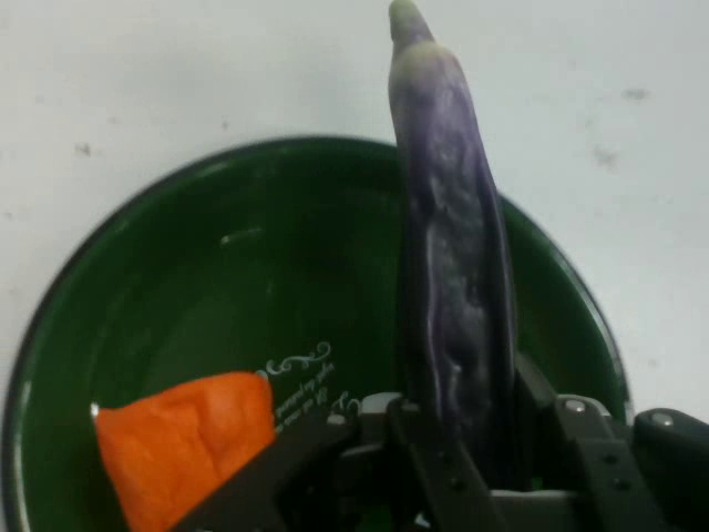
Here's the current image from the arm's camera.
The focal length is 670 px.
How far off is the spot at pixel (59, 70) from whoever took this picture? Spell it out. thirty-one centimetres
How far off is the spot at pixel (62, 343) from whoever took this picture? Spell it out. twenty-five centimetres
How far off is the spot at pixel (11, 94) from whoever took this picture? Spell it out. thirty centimetres
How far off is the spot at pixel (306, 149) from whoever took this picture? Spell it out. twenty-eight centimetres
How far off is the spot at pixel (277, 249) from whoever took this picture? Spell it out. twenty-nine centimetres
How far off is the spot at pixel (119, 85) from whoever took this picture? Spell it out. thirty-one centimetres
